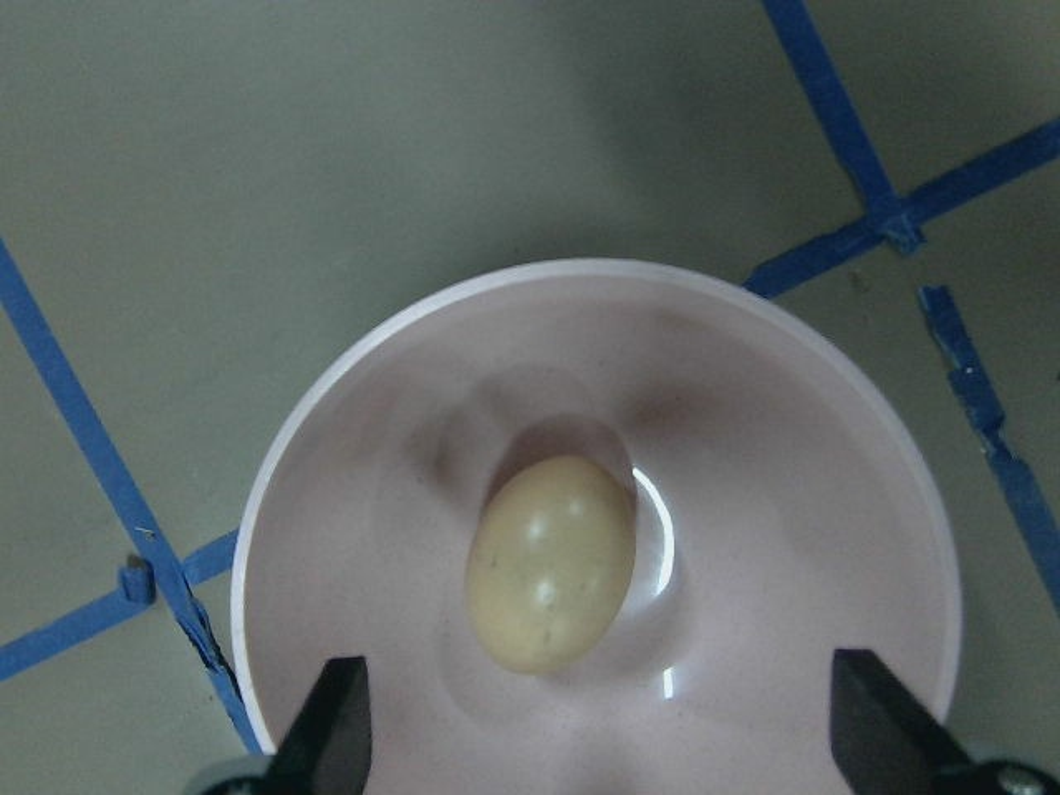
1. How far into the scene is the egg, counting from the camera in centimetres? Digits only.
18.7
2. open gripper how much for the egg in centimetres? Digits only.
4.0
